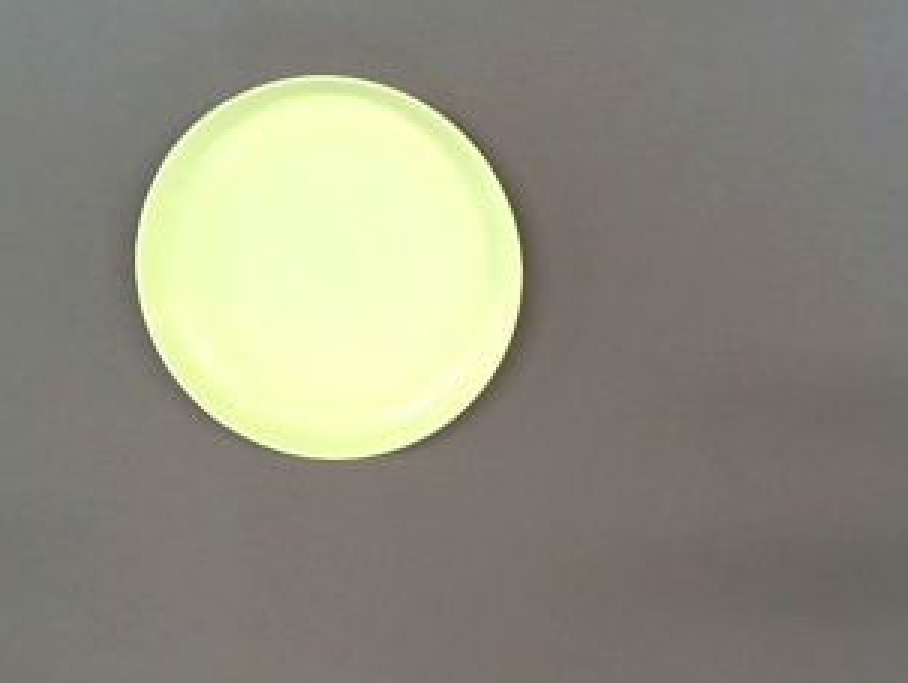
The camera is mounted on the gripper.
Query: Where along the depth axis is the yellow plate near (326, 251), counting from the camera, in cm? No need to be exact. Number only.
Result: 57
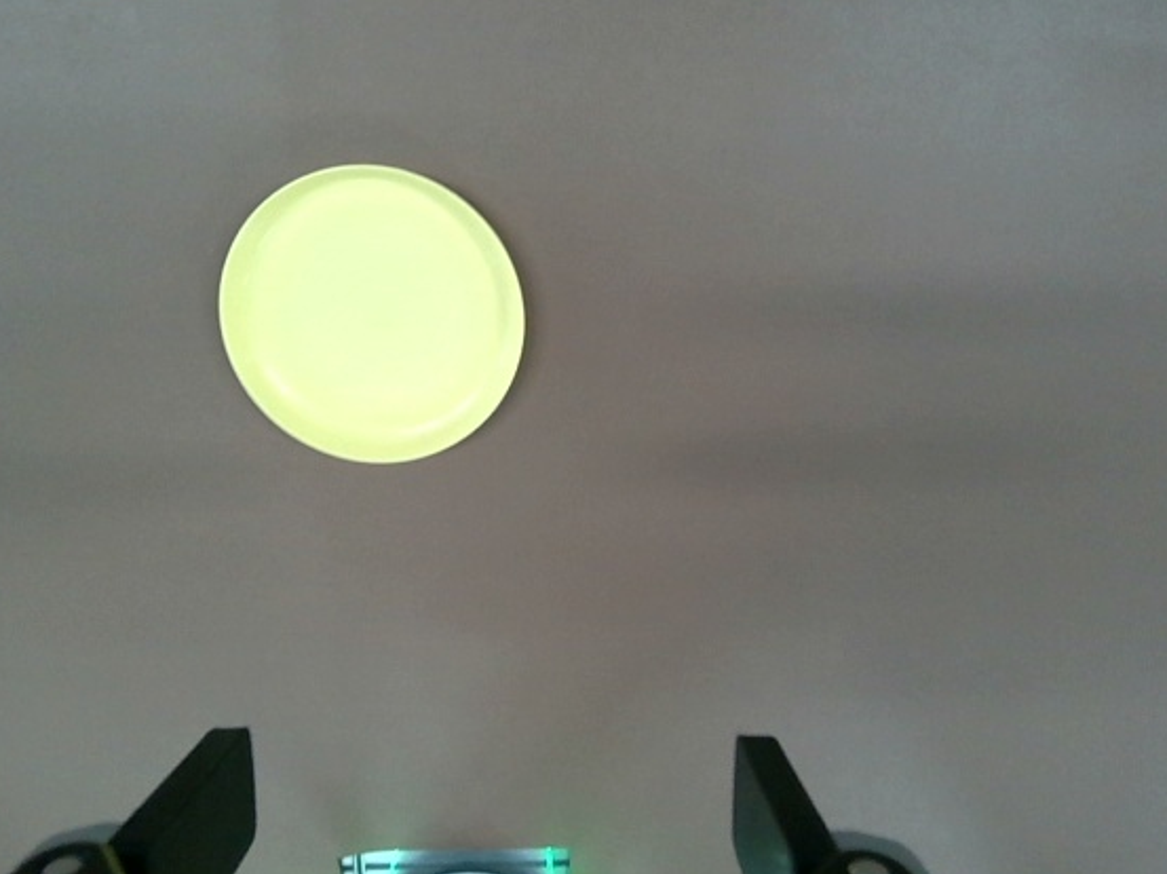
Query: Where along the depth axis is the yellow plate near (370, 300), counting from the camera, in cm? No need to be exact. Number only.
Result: 51
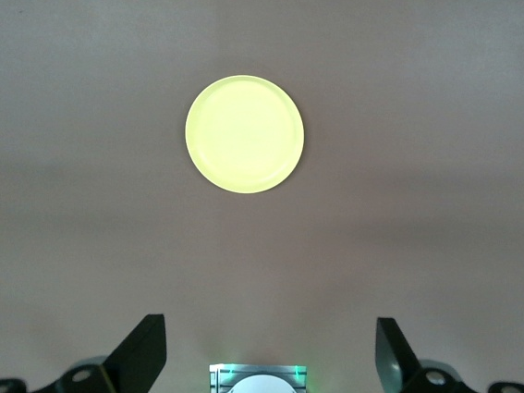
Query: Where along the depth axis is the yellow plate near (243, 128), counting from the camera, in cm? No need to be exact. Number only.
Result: 57
